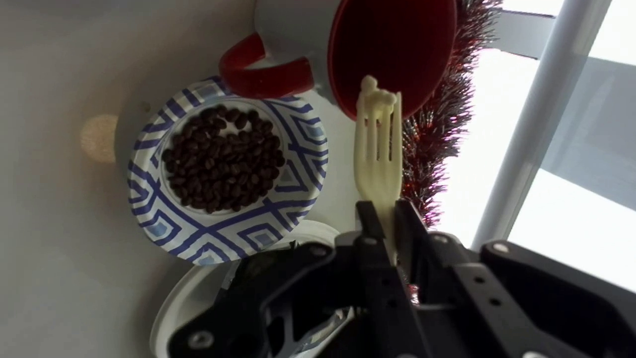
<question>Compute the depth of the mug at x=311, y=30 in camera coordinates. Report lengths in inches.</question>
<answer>Around 7.1 in</answer>
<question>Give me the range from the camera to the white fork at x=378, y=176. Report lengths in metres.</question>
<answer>Around 0.171 m</answer>
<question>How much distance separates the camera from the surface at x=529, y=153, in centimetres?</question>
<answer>Around 42.9 cm</answer>
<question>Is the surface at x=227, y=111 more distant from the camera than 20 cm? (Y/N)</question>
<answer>Y</answer>
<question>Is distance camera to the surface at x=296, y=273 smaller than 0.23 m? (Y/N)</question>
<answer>Y</answer>
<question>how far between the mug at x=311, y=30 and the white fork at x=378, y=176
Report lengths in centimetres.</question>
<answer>Around 8.0 cm</answer>
